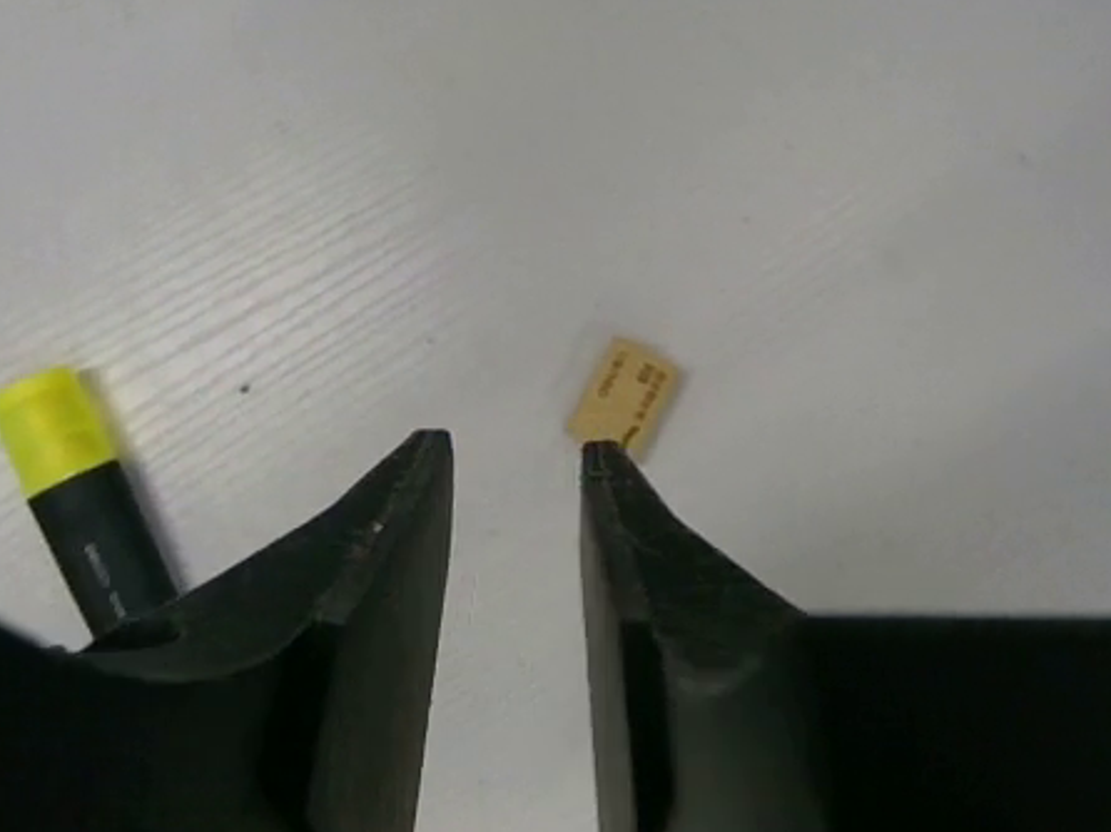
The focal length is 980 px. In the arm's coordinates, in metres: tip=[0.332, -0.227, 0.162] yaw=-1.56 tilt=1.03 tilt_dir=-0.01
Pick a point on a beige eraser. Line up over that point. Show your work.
Beige eraser: at (633, 384)
Spot straight below the gripper: (513, 469)
Gap right in the image ≈ 0.034 m
Gap up in the image ≈ 0.025 m
Image right, in the arm's axes = (cos(yaw), sin(yaw)) = (cos(-1.56), sin(-1.56)) = (0.011, -1.000)
Image up, in the arm's axes = (-sin(yaw), cos(yaw)) = (1.000, 0.011)
Move = gap right · image right + gap up · image up = 0.034 · (0.011, -1.000) + 0.025 · (1.000, 0.011) = (0.025, -0.034) m
New position = tip + move = (0.332, -0.227) + (0.025, -0.034) = (0.357, -0.261) m
Length of the move = √(0.025² + (-0.034)²) = 0.042 m
Lined up already (within 0.02 m)? 0.042 ≥ 0.02, so no
